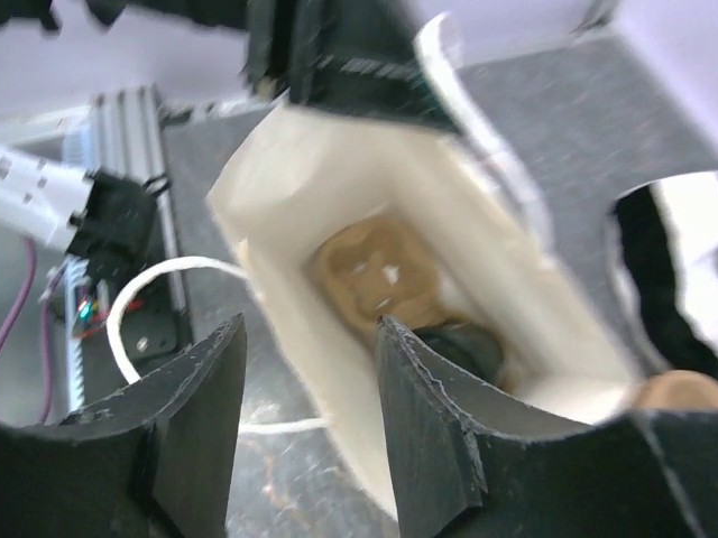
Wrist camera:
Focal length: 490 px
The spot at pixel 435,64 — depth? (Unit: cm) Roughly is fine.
Approx. 22 centimetres

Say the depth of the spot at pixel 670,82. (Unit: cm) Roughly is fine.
Approx. 73 centimetres

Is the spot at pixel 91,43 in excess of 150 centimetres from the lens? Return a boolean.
False

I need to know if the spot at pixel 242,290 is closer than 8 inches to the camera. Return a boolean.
False

